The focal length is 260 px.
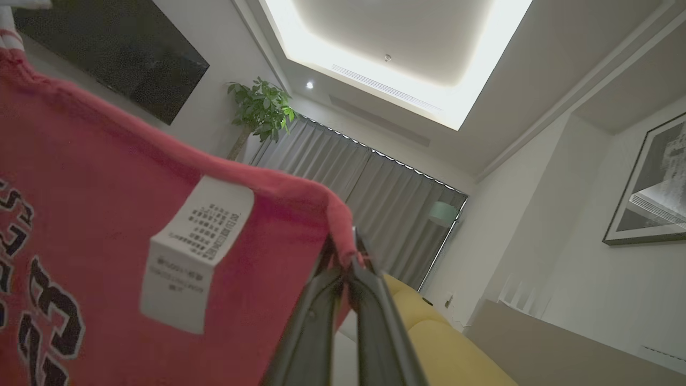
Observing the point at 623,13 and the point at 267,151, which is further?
the point at 267,151

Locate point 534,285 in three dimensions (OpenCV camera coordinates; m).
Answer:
(1.032, 0.386, 1.406)

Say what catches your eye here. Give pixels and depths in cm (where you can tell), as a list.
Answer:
- white care label (195, 252)
- yellow sofa (445, 348): 84.8 cm
- garment (107, 214)
- dark wall screen (113, 59): 181.3 cm

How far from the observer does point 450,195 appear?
3.470 meters

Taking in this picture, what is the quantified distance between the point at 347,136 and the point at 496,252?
272.8 cm

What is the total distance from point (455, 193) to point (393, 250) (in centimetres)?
110.5

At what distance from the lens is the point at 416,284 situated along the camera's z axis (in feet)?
10.849

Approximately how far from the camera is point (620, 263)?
3.362 feet

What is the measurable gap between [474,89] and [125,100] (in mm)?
2866

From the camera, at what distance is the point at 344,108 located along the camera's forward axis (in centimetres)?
373.2

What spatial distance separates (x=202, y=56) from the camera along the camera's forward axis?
2.438 m

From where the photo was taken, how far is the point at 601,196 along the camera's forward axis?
4.428 feet

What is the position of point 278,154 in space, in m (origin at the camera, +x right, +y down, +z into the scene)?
(-0.959, -0.885, 3.918)

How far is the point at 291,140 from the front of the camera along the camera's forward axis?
3.933 meters

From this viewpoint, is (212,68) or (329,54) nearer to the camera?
(212,68)

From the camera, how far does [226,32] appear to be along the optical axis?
260.2cm

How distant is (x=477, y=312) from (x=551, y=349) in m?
0.661

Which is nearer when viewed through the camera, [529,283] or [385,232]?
[529,283]
